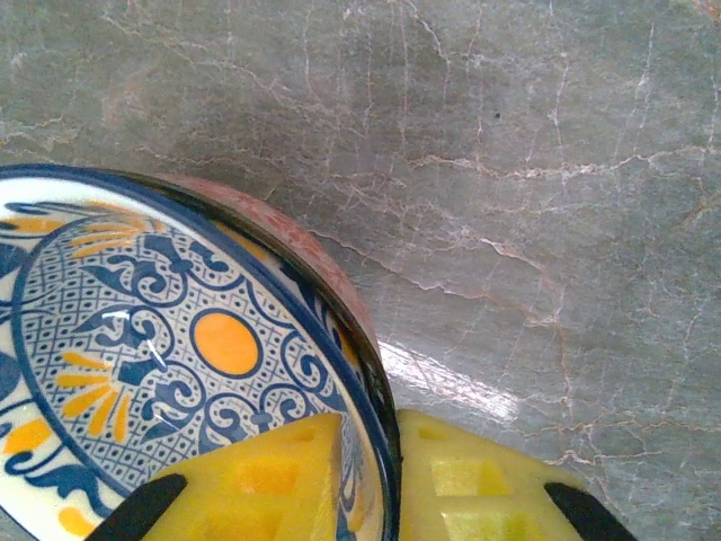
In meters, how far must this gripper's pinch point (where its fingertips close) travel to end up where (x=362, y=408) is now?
0.015

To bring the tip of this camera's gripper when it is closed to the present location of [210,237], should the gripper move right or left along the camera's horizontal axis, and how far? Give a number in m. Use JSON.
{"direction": "left", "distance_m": 0.027}

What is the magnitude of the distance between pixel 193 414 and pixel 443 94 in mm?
127

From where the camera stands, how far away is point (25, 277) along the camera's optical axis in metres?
0.118

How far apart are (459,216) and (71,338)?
0.410 feet

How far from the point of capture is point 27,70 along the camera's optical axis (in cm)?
13.3

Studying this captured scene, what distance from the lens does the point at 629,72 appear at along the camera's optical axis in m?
0.123

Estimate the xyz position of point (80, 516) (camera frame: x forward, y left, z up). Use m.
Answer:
(0.125, 0.078, -0.070)

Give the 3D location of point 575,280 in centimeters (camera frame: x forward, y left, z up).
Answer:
(14.9, -7.5, -0.3)

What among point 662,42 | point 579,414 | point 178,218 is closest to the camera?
point 178,218

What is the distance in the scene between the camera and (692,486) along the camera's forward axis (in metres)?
0.184

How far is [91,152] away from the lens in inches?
5.61

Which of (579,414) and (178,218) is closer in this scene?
(178,218)

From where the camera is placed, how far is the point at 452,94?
0.420ft

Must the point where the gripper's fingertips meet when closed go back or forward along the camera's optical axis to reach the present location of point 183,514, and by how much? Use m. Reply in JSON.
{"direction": "back", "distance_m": 0.035}

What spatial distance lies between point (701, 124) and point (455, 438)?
120 millimetres

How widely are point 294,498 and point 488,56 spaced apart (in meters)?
0.120

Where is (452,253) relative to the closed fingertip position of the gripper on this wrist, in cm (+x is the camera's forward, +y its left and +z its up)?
(5.5, -3.1, 4.1)

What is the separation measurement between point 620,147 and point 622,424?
109 mm

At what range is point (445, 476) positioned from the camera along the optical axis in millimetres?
71

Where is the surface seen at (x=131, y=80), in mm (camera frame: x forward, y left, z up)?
(132, 67, 57)

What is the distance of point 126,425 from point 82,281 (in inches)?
1.89

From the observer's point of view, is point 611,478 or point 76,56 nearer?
point 76,56

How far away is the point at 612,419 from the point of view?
0.566 feet

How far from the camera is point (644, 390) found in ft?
0.544

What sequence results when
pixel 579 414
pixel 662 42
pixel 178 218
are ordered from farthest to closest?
pixel 579 414 → pixel 662 42 → pixel 178 218

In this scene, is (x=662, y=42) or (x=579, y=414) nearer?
(x=662, y=42)
